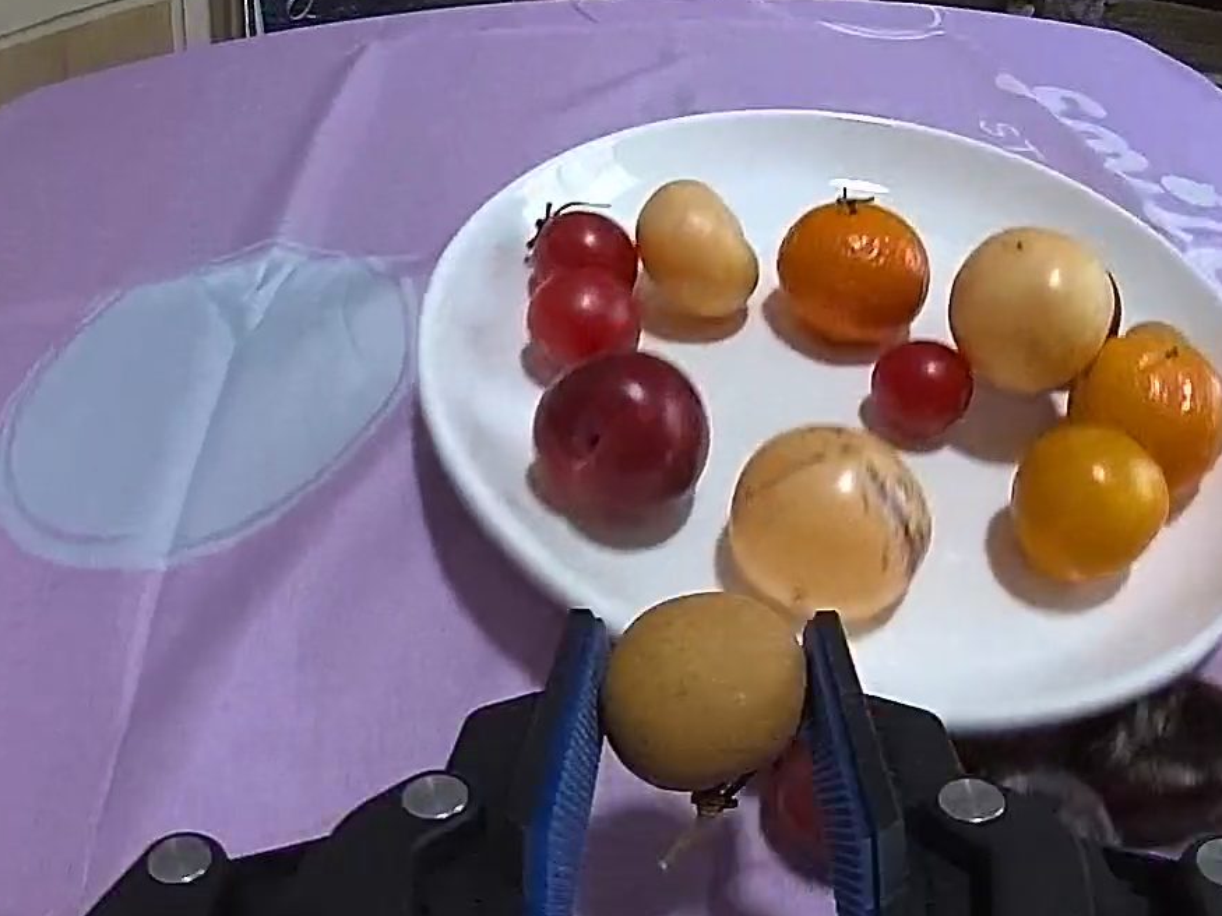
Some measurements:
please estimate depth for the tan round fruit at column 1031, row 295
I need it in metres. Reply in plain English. The tan round fruit at column 1031, row 295 appears at a camera distance of 0.211 m.
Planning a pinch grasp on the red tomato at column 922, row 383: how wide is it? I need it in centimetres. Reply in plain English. The width across the red tomato at column 922, row 383 works out to 2.9 cm.
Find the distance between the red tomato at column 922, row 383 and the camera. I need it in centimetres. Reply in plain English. The red tomato at column 922, row 383 lies at roughly 22.9 cm from the camera.
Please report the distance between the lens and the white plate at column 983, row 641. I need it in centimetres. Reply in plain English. The distance from the camera to the white plate at column 983, row 641 is 19.3 cm.
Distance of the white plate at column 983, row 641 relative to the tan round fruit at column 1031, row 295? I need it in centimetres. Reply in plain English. Measured point to point, the tan round fruit at column 1031, row 295 and the white plate at column 983, row 641 are 8.9 cm apart.
